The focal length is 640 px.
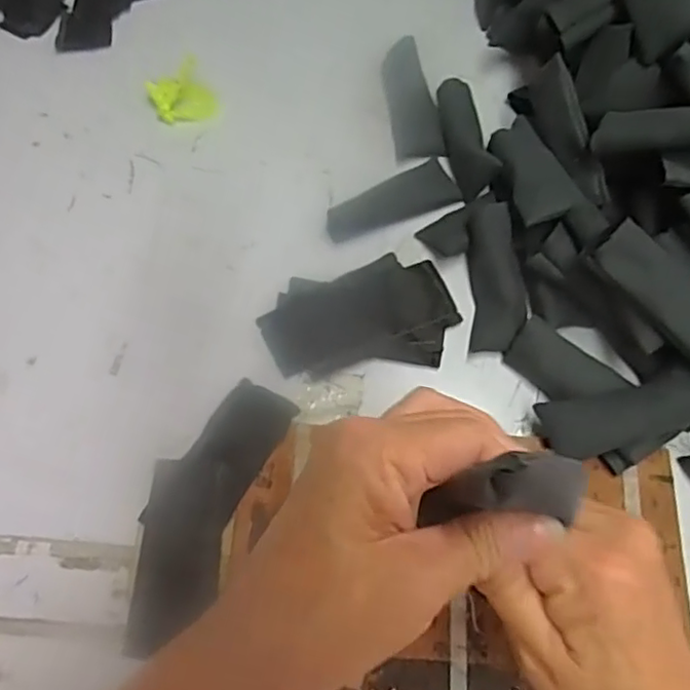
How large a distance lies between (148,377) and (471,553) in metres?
0.318

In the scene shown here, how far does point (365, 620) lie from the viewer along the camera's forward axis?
6.93 inches

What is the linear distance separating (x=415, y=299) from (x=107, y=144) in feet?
0.965

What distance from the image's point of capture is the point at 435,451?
0.620ft

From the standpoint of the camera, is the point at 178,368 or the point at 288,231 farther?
the point at 288,231

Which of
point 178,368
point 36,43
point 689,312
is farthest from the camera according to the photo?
point 36,43

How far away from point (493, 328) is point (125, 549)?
0.935 ft

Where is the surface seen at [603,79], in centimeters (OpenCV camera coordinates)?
(18.4, -18.9, 45.9)

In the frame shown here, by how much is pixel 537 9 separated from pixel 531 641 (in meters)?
0.455

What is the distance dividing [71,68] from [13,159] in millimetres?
104

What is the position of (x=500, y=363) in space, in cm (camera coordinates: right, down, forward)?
(11.0, 1.3, 45.5)

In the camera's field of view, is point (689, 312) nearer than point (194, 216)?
Yes

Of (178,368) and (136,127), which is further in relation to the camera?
(136,127)

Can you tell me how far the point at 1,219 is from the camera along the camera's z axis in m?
0.515

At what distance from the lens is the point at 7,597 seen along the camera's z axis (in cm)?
39.8

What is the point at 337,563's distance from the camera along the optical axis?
0.176 meters

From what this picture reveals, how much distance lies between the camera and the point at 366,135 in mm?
537

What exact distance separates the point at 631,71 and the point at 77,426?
1.486ft

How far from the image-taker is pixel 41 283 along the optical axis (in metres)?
0.491

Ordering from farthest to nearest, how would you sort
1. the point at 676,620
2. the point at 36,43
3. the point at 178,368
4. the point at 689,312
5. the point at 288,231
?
the point at 36,43 > the point at 288,231 > the point at 178,368 > the point at 689,312 > the point at 676,620

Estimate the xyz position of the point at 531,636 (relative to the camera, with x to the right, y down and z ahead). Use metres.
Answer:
(0.062, 0.097, 0.216)

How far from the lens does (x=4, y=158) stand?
544mm

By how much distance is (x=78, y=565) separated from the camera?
15.99 inches
